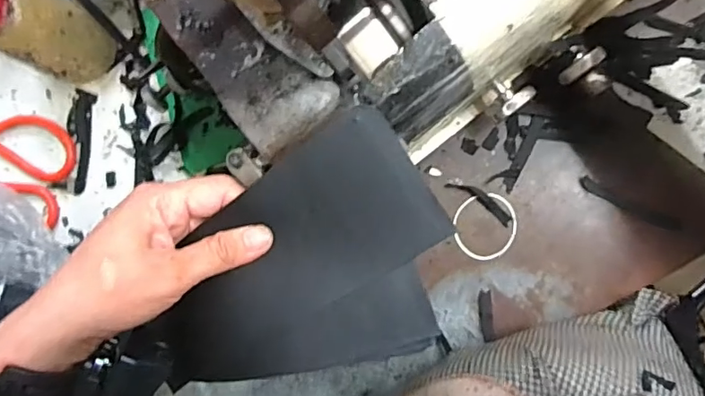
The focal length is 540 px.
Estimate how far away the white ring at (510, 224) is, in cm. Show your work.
Endpoints: (487, 192), (487, 260)
True size ≈ 5.6 cm
Apparent size = 260 - 192 = 68 px
Distance from the camera = focal length * true size / apparent size = 540 * 5.6 / 68 = 44.5 cm
